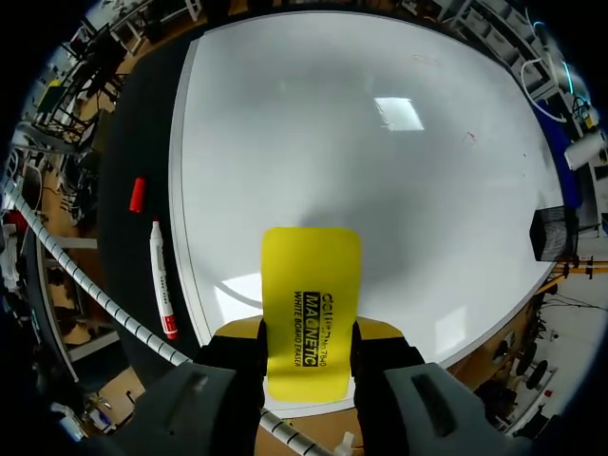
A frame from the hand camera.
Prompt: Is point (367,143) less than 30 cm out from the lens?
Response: Yes.

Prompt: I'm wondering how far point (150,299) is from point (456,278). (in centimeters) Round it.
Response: 33

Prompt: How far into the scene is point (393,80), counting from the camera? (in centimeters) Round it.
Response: 18

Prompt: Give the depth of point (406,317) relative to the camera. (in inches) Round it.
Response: 6

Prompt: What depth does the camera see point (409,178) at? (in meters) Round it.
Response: 0.17

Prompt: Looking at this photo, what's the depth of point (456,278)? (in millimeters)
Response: 167

